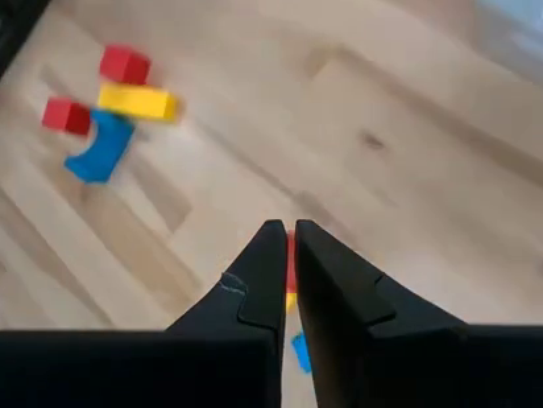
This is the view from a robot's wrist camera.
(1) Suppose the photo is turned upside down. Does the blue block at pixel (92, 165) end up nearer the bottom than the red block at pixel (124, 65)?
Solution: no
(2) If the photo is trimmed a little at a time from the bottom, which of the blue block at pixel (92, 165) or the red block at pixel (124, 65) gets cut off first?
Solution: the blue block
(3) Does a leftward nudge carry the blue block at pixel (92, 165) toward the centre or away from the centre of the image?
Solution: away from the centre
